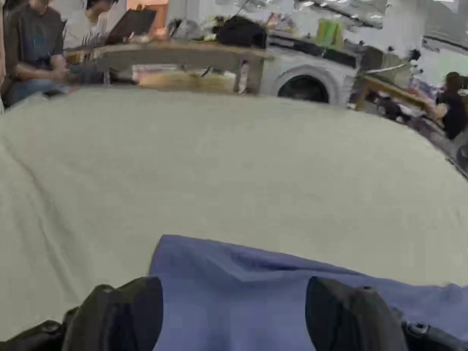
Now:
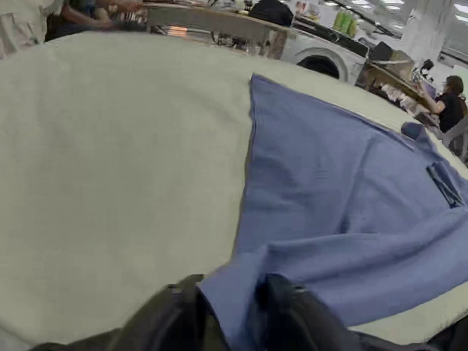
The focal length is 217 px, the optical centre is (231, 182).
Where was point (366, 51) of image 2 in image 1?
[355, 61]
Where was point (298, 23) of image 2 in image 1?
[274, 41]
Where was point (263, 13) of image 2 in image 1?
[232, 37]
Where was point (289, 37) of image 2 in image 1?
[266, 59]
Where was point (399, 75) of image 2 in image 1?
[394, 82]
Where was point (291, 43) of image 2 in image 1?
[269, 66]
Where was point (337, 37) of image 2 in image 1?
[322, 52]
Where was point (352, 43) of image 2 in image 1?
[339, 54]
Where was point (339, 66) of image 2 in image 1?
[327, 84]
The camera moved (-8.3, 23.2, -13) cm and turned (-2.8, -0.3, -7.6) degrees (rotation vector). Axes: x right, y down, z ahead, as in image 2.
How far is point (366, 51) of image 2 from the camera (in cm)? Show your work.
Same point in image 1: (355, 61)
Lens distortion: too large to triangulate
Depth by eye ≈ 111.8 cm
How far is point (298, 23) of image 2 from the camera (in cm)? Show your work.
Same point in image 1: (274, 41)
Lens distortion: too large to triangulate
Depth by eye ≈ 106.4 cm
